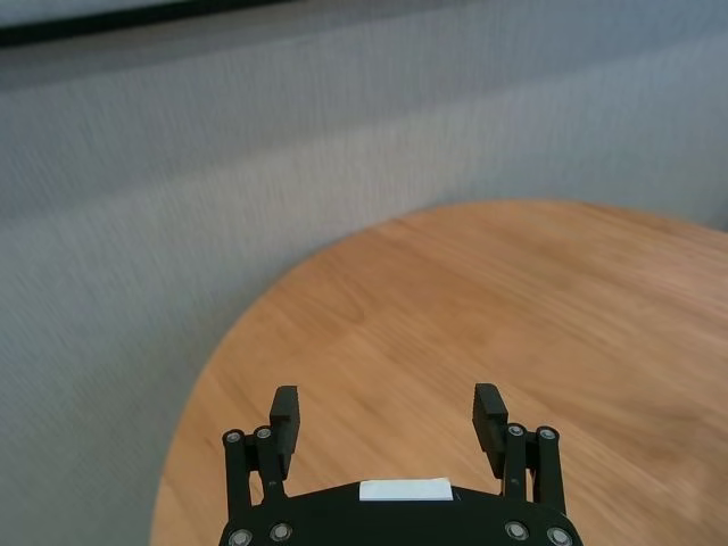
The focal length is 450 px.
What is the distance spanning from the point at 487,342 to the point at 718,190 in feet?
2.804

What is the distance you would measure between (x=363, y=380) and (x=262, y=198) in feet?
0.672

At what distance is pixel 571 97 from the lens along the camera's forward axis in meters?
0.561

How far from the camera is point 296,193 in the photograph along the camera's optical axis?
453 millimetres

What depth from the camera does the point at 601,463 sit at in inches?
11.30

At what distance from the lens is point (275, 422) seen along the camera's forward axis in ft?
0.508

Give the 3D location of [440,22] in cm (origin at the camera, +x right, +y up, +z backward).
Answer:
(7.8, 24.4, -42.4)

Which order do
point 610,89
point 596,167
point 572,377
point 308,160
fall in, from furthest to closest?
1. point 596,167
2. point 610,89
3. point 308,160
4. point 572,377

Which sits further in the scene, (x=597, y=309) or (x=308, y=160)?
(x=308, y=160)

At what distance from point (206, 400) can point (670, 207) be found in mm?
899

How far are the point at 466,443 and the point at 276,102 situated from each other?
318 millimetres

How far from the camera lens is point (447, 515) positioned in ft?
0.325

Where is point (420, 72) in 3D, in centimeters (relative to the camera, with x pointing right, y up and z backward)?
(6.1, 20.5, -44.2)

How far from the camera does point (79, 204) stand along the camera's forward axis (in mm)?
362

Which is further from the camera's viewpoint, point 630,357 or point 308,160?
point 308,160

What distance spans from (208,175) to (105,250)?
0.113 m

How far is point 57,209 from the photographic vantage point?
0.357 m

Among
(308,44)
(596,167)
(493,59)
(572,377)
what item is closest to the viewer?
(572,377)

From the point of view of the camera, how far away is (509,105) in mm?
519

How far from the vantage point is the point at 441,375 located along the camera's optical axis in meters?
0.352

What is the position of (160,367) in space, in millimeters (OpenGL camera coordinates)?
(-219, -100, -491)

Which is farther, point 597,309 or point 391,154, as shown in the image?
point 391,154

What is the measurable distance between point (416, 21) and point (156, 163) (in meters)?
0.268
